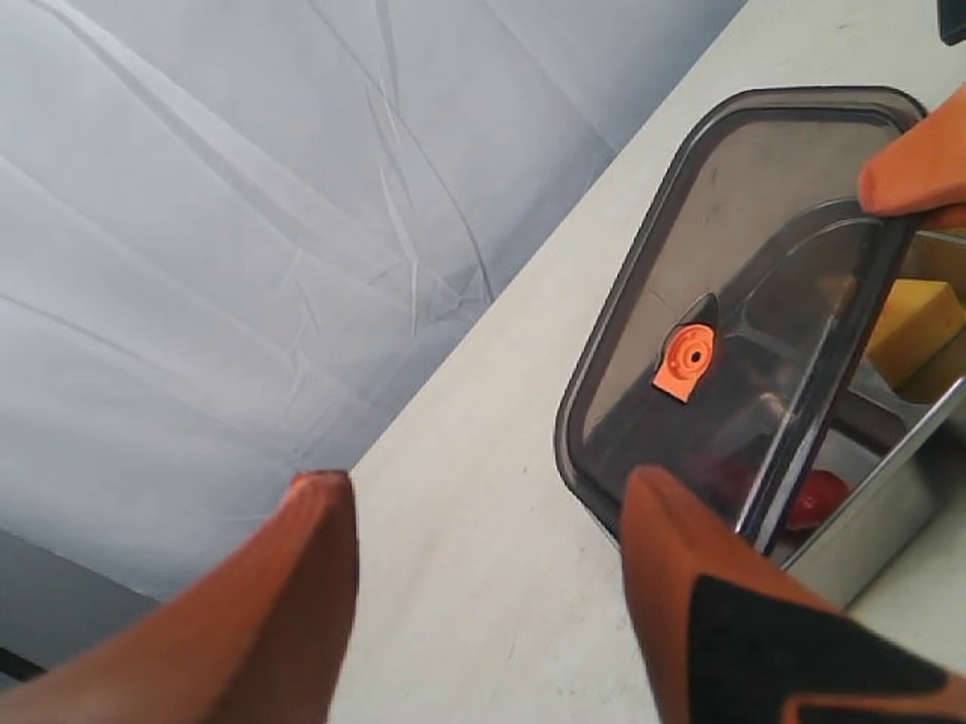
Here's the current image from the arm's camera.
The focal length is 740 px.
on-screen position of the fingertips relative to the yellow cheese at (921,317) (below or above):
below
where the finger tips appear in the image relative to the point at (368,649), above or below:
above
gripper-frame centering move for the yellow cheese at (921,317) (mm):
213 right, then 52 down
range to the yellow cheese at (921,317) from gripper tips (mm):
328
